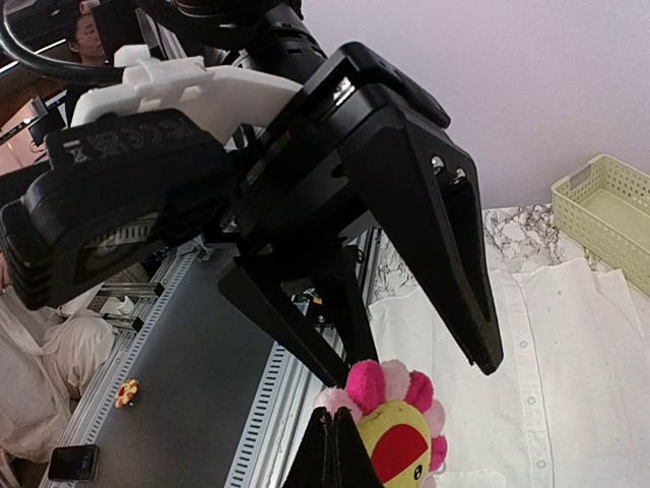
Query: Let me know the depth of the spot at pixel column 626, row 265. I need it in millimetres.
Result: 415
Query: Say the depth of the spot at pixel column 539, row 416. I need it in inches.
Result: 13.4
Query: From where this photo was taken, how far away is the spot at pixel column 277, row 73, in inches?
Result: 5.0
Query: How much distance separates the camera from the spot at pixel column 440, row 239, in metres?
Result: 0.088
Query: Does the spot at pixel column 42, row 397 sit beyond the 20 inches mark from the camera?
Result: Yes
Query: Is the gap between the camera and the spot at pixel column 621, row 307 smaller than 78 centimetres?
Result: Yes
